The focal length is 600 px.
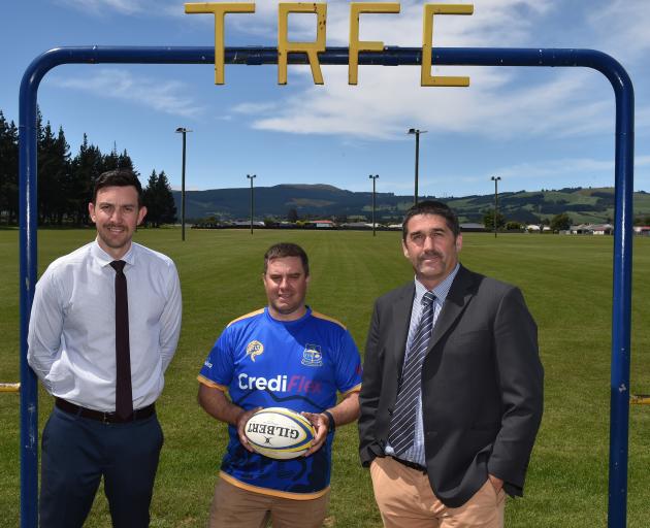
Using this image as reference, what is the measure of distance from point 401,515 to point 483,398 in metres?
0.82

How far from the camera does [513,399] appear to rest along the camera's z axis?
2938 millimetres

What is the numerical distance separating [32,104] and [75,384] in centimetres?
189

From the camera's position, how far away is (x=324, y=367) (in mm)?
3529

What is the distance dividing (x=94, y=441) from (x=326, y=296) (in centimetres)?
1482

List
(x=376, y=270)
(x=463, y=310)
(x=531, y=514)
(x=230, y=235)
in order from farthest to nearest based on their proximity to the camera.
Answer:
(x=230, y=235)
(x=376, y=270)
(x=531, y=514)
(x=463, y=310)

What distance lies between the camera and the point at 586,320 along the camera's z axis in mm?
14977

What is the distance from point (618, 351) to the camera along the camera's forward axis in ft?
12.1

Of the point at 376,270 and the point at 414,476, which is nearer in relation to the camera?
the point at 414,476

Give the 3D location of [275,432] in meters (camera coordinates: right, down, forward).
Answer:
(-0.28, 0.96, 3.38)

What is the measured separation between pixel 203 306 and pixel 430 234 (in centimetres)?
1345

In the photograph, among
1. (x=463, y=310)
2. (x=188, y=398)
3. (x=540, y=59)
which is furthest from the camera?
(x=188, y=398)

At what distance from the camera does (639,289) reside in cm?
2134

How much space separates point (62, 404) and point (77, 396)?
0.16 metres

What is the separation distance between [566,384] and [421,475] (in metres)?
6.97

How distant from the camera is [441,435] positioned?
121 inches

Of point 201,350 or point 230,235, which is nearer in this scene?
point 201,350

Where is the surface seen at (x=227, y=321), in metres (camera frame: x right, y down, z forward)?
(-2.30, 1.35, 14.08)

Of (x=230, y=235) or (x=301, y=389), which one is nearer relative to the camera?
(x=301, y=389)

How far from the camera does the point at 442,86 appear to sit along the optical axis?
3891mm

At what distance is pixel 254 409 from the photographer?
11.6 feet

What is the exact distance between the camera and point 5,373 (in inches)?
374

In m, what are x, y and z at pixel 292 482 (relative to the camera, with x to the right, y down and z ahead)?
(-0.19, 1.29, 3.53)
